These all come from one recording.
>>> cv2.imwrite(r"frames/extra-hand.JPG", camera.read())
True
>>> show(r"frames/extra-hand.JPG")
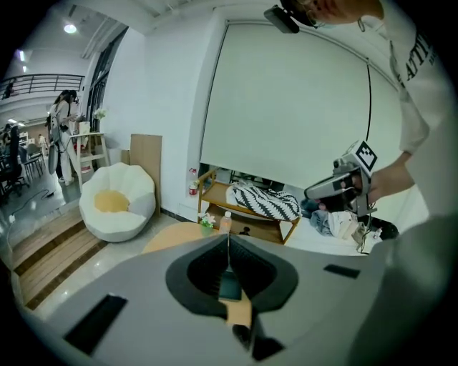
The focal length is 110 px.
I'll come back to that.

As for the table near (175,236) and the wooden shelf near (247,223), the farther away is the wooden shelf.
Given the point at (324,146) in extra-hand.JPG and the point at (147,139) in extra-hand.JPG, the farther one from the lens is the point at (147,139) in extra-hand.JPG.
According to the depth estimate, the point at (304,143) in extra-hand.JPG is 86cm from the camera.
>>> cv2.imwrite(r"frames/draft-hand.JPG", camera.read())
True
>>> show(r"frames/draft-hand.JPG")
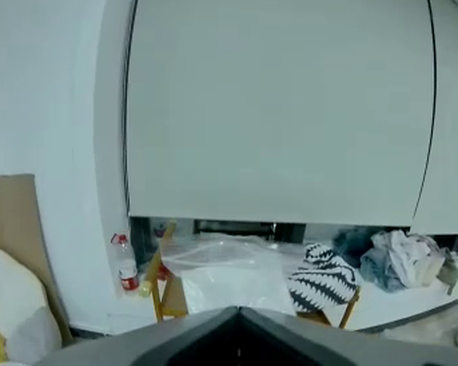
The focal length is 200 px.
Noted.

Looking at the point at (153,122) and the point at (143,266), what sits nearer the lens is the point at (153,122).
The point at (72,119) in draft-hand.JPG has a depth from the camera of 69cm.
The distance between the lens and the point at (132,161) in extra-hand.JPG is 116cm.
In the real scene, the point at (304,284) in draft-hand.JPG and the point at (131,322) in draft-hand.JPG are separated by 95cm, point to point.
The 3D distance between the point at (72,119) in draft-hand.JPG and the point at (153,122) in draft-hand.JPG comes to 34cm.
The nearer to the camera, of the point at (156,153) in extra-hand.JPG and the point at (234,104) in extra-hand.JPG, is the point at (234,104) in extra-hand.JPG.
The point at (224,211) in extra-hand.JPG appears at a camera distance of 96cm.
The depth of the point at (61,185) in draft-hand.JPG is 73cm.
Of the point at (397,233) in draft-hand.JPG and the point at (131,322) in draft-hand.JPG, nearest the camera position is the point at (131,322) in draft-hand.JPG.
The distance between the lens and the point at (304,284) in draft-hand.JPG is 53cm.
